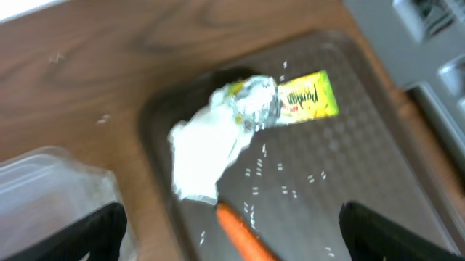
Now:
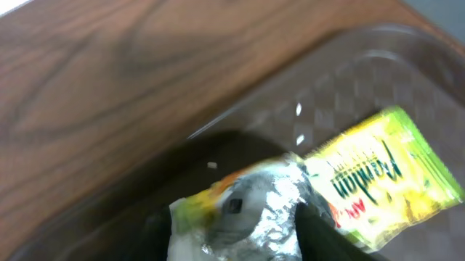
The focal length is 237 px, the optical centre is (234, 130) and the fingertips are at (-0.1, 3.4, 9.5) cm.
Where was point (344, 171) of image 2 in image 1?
[294, 94]
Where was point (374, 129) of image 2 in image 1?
[312, 79]
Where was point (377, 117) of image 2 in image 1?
[315, 74]
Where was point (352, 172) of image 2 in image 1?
[297, 95]
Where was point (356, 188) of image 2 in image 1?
[296, 101]
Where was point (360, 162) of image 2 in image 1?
[302, 92]
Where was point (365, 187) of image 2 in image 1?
[300, 102]
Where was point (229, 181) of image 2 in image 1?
[247, 80]
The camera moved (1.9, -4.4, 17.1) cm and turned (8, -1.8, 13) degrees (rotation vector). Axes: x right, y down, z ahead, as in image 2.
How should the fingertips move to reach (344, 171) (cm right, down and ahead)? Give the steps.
In image 1: (294, 94)
Lens distortion: small
Without the rotation = (294, 94) rotated by (-8, 1.8, -13) degrees = (295, 114)
Disparity in y = 114 − 171 = -57 px
Pixels from centre = 114 − 130 = -16 px
Depth = (focal length × move down − pixels from centre × move ahead) / disparity = (237 × (-4.4) − (-16) × 17.1) / (-57) = (-1042.8 − (-273.6)) / (-57) = -769.2 / (-57) = 13.5 cm
Right of the camera = (x − centre x) × depth / focal length = (344 − 234) × 13.5 / 237 = 6.3 cm
Down from the camera = (y − centre y) × depth / focal length = (171 − 130) × 13.5 / 237 = 2.3 cm
From the fingertips = (right, down, depth) − fingertips = (6.3, 2.3, 13.5) − (-0.1, 3.4, 9.5) = (6.4, -1.1, 4.0) cm
Would the fingertips close on that exact spot? no
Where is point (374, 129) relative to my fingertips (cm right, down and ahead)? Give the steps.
In image 1: (312, 79)
Lens distortion: small
Without the rotation = (312, 79) rotated by (-8, 1.8, -13) degrees = (309, 96)
Disparity in x = 309 − 374 = -65 px
Pixels from centre = 309 − 234 = 75 px
Depth = (focal length × move right − pixels from centre × move ahead) / disparity = (237 × 1.9 − 75 × 17.1) / (-65) = (450.3 − 1282.5) / (-65) = -832.2 / (-65) = 12.8 cm
Right of the camera = (x − centre x) × depth / focal length = (374 − 234) × 12.8 / 237 = 7.6 cm
Down from the camera = (y − centre y) × depth / focal length = (129 − 130) × 12.8 / 237 = -0.1 cm
From the fingertips = (right, down, depth) − fingertips = (7.6, -0.1, 12.8) − (-0.1, 3.4, 9.5) = (7.7, -3.5, 3.3) cm
Would the fingertips close on that exact spot? no
